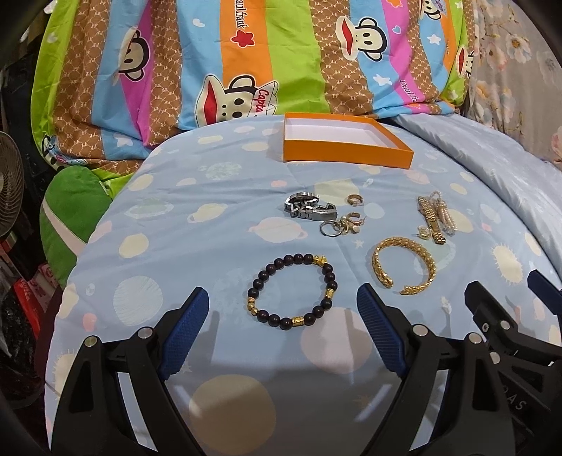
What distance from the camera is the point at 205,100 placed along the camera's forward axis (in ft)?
1.445

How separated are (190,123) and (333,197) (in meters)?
0.428

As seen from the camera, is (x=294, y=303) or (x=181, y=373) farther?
(x=294, y=303)

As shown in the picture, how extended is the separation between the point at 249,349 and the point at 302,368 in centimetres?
3.6

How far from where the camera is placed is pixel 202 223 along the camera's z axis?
0.677ft

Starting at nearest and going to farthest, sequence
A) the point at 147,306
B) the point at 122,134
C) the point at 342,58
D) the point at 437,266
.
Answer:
the point at 147,306
the point at 437,266
the point at 122,134
the point at 342,58

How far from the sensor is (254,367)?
0.366ft

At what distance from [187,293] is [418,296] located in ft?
0.593

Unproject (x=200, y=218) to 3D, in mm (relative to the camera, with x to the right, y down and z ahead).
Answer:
(-83, -10, 214)

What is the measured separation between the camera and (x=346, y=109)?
1.710 feet

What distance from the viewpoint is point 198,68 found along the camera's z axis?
40.5cm

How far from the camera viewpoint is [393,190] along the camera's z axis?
9.70 inches

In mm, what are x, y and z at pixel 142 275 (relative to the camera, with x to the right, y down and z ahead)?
(-121, 42, 157)

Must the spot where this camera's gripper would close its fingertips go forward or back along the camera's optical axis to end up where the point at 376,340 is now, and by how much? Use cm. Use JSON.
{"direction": "back", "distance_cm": 4.6}

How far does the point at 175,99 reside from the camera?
45.8 centimetres

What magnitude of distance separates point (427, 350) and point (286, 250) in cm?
13.6

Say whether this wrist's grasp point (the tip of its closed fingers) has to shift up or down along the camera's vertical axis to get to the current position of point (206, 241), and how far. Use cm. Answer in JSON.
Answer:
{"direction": "up", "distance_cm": 2.3}

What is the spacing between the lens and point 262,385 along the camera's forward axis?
10.3 cm

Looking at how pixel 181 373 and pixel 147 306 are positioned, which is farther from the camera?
pixel 147 306

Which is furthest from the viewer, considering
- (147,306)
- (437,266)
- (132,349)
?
(437,266)

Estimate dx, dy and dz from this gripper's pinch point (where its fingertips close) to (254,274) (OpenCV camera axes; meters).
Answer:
(-0.020, 0.001, 0.032)

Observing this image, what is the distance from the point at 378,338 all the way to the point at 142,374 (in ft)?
0.313

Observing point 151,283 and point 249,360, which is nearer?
point 249,360

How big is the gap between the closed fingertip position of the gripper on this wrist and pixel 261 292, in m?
0.028

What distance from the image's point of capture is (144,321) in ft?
0.419

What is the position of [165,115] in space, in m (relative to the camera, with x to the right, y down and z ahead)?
(-0.297, -0.289, 0.444)

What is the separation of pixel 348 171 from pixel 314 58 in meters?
0.435
